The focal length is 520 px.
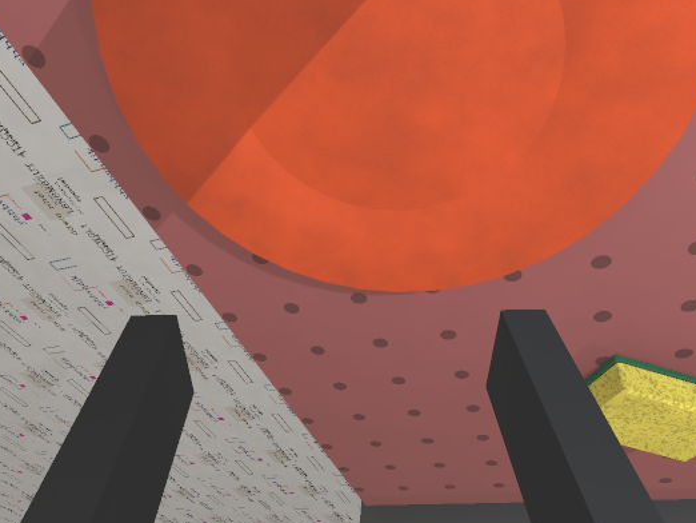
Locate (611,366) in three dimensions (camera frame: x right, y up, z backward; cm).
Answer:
(18.6, -7.4, -36.4)

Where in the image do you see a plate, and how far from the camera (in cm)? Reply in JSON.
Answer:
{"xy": [408, 92], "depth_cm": 24.2}

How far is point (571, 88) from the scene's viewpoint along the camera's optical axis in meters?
0.231

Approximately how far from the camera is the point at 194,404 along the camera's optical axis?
5.998 feet

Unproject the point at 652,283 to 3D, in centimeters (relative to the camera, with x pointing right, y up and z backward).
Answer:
(18.5, -1.3, -31.3)

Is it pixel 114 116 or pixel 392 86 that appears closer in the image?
pixel 392 86

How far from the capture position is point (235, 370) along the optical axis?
5.380 feet

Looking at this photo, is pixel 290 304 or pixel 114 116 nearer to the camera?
pixel 114 116

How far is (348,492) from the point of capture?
2.218 m

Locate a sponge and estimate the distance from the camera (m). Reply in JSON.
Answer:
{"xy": [666, 408], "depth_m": 0.350}

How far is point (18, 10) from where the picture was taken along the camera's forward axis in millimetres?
240

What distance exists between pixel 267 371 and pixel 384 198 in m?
0.210

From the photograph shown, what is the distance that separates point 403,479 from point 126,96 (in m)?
0.460

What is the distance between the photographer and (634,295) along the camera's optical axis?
0.322 m

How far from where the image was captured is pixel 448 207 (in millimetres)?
285

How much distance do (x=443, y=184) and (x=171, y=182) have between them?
0.147 meters

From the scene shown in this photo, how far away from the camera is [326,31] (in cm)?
22.7

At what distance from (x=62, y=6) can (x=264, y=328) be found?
0.236m

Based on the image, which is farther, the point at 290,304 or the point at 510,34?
the point at 290,304
